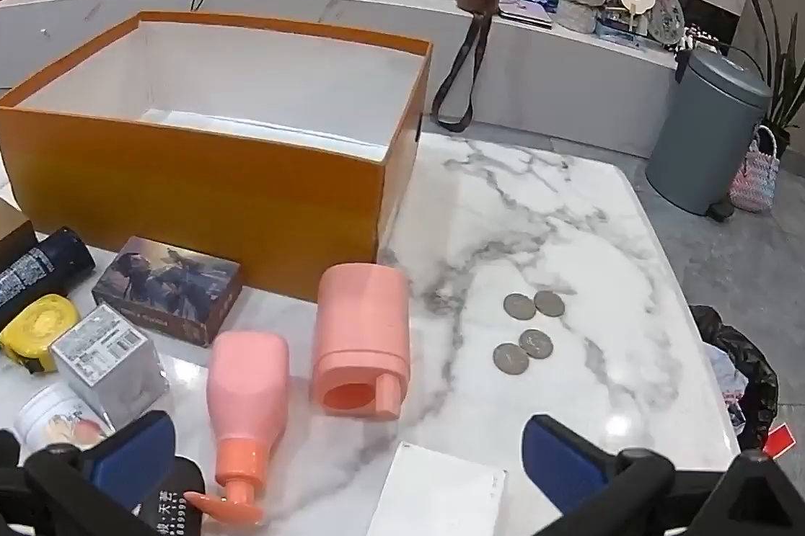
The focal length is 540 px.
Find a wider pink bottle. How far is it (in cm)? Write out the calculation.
Position in the image: (249, 374)
Opposite edges: (211, 421), (280, 434)
Apparent size = sqrt((280 - 211)^2 + (434 - 421)^2) = 70 px
Physical size ≈ 3.5 cm
Distance from the camera = focal length * physical size / apparent size = 540 * 3.5 / 70 = 27.0 cm
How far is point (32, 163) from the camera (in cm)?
33.2
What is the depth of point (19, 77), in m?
1.414
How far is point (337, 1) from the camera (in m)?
1.210
